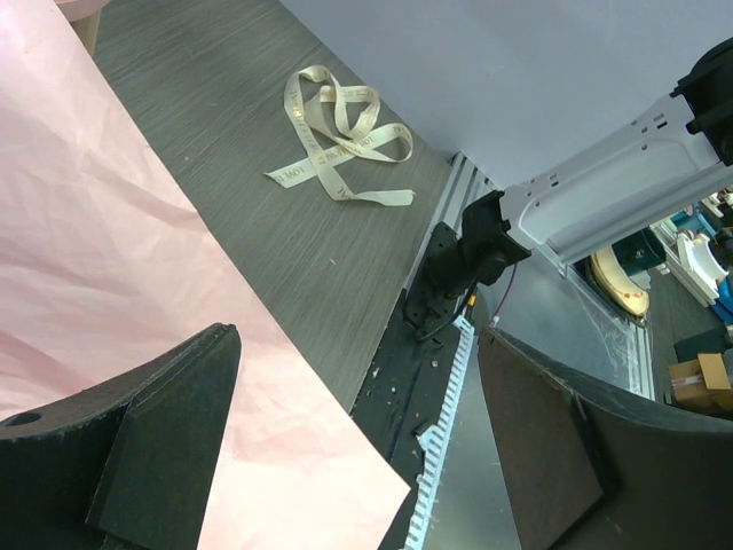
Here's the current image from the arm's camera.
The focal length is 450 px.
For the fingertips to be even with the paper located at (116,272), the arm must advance 10.7 centimeters.
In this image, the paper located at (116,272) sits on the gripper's left.
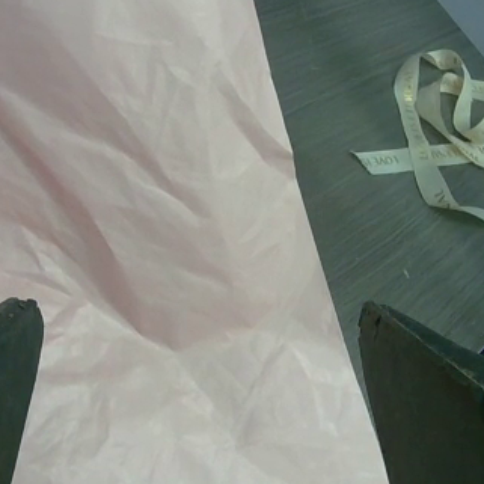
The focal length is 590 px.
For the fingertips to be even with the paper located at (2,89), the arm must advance 21.3 centimeters.
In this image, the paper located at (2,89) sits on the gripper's left.
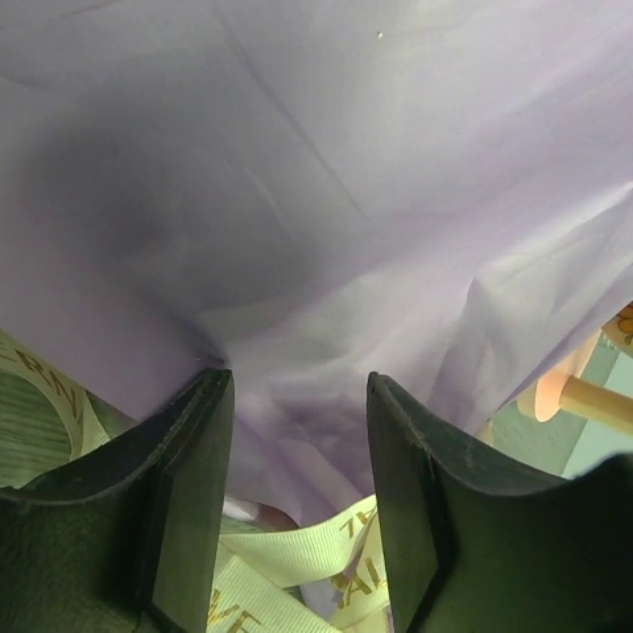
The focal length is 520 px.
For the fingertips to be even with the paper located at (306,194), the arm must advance 3.4 centimeters.
